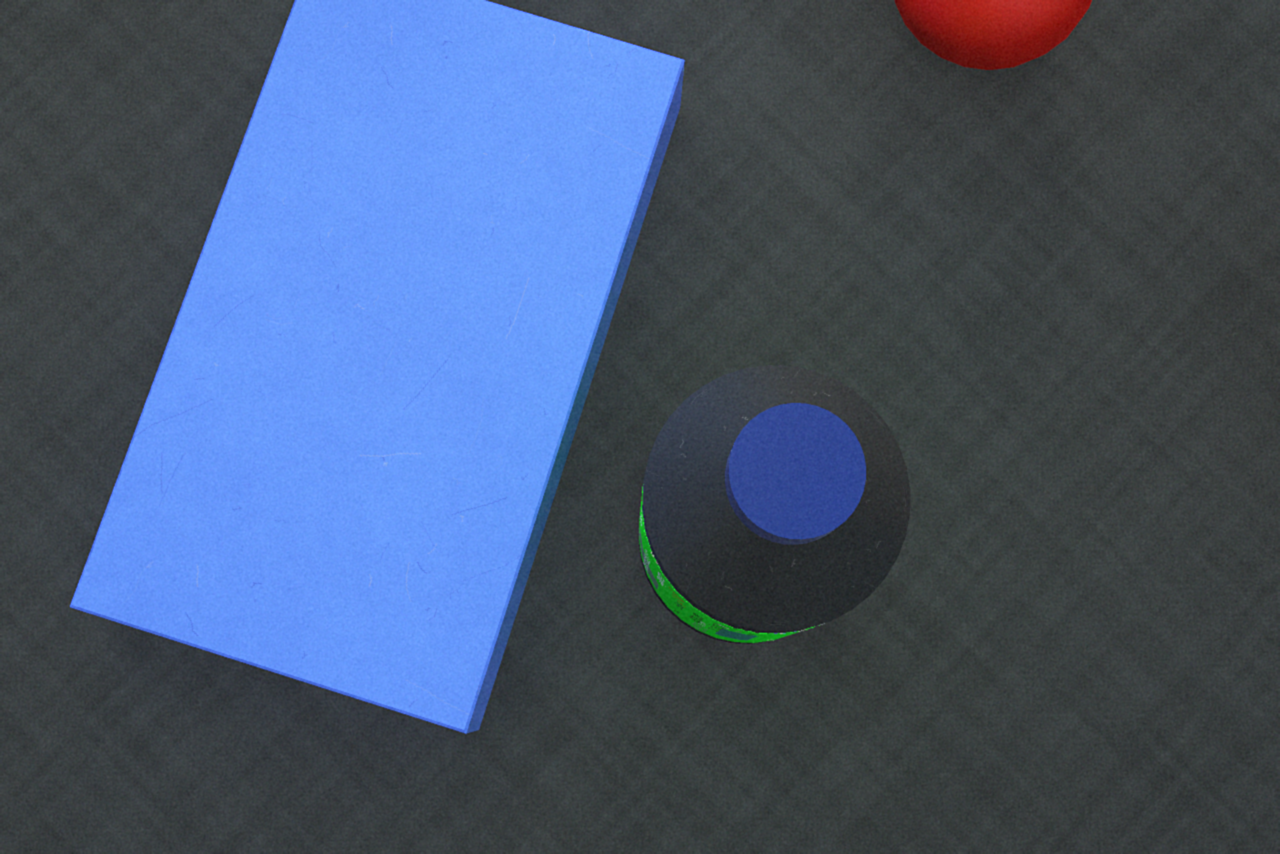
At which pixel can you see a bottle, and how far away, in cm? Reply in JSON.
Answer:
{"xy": [771, 504], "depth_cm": 34.0}

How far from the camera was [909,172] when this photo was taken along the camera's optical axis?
51.2 centimetres

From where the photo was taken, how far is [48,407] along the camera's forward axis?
0.496 m

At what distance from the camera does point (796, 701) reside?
484 millimetres

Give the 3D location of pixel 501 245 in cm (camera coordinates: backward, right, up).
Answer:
(-46.4, -4.1, 5.4)

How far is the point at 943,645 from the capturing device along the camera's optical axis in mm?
487

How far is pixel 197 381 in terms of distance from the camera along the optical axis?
457mm

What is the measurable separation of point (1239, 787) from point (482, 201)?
29.2cm

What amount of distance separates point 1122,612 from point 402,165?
10.28 inches

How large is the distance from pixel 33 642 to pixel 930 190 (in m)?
0.318

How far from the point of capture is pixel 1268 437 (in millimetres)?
499

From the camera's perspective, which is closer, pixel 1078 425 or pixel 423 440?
pixel 423 440

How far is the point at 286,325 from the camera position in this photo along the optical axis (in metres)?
0.460

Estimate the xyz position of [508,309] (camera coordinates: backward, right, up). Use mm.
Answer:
(-461, -39, 35)

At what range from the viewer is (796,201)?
510 mm

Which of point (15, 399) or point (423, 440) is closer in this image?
point (423, 440)
